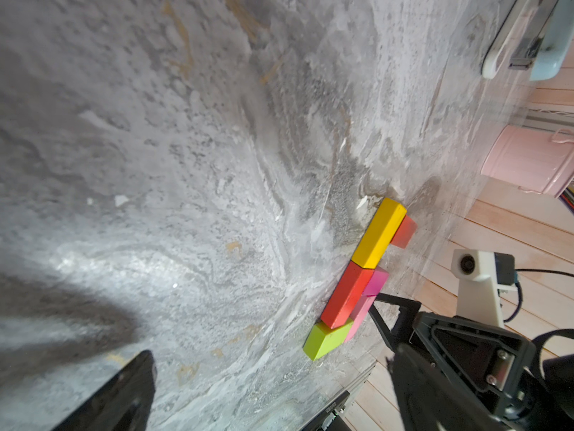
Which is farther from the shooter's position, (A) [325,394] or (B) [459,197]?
(B) [459,197]

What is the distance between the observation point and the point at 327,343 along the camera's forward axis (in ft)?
0.756

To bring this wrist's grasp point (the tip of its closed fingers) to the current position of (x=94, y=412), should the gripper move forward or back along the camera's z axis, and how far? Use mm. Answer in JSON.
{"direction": "back", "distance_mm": 35}

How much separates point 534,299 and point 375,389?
465mm

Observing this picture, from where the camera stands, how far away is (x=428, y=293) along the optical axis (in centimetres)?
69.5

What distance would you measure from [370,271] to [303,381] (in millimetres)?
161

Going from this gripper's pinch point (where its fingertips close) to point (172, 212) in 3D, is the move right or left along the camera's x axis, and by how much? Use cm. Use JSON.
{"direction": "left", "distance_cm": 3.5}

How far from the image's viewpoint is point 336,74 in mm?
111

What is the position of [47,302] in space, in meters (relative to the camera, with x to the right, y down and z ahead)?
(-0.071, 0.024, 0.067)

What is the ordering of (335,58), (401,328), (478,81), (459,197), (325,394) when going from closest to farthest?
(335,58) < (478,81) < (401,328) < (325,394) < (459,197)

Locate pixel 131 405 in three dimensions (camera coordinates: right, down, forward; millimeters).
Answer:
(-49, 56, 72)

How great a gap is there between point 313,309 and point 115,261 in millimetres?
168

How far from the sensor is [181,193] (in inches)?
3.25

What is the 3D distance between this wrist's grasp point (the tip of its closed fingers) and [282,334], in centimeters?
10.0

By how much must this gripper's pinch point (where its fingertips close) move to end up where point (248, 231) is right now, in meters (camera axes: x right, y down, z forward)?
(-0.014, -0.045, 0.020)

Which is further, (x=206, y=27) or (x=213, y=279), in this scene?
(x=213, y=279)

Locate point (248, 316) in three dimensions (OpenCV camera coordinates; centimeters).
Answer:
(-2.4, 5.8, 14.5)

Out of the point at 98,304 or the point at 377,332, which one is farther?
the point at 377,332

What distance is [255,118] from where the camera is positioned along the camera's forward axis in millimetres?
91

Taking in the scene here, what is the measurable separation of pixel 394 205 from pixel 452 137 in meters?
0.131

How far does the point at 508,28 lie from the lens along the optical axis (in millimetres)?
224

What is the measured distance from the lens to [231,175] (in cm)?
9.4

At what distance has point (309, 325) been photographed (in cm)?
22.1

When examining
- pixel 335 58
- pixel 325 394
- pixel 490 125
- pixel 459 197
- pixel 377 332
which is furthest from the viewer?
pixel 377 332

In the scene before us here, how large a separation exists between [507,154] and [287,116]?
529 millimetres

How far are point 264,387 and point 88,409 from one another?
182 millimetres

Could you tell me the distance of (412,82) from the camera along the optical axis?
16.1 cm
